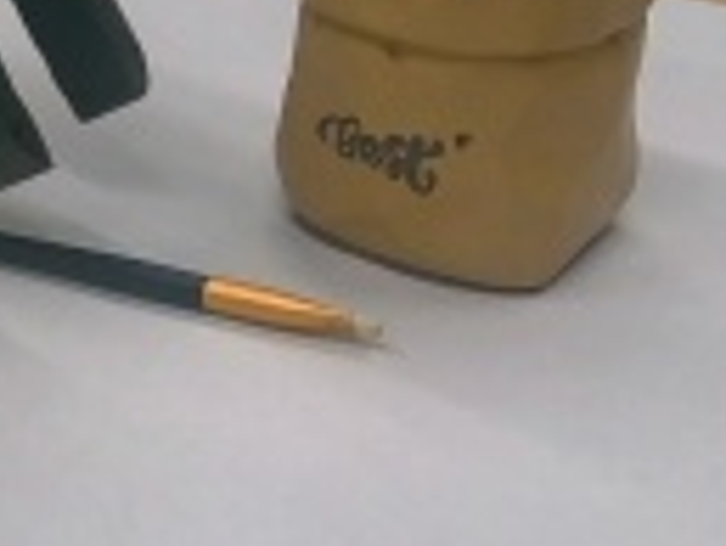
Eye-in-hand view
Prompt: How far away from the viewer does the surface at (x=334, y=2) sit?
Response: Looks like 26.6 centimetres.

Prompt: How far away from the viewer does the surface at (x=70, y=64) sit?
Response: Looks like 29.5 centimetres.

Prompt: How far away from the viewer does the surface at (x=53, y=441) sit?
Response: Looks like 23.7 centimetres.

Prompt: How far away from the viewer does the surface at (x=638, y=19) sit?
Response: Looks like 27.0 centimetres.

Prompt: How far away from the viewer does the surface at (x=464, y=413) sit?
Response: Looks like 25.0 centimetres.

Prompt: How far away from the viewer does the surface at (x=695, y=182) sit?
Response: Looks like 33.6 centimetres.

